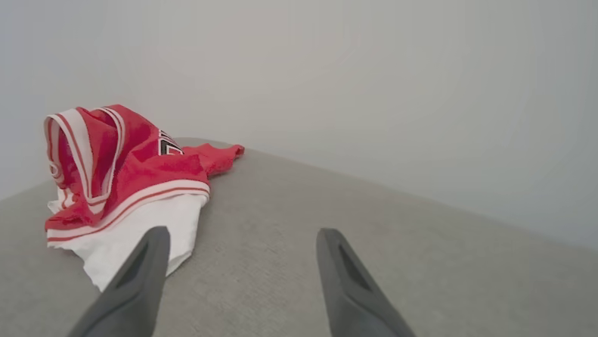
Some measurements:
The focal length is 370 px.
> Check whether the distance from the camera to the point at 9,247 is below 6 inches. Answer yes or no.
no
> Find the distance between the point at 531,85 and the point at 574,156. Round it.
4 inches
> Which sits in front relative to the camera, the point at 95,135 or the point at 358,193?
the point at 95,135
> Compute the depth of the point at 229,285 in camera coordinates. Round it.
11 inches
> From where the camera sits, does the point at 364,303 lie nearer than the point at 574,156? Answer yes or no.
yes
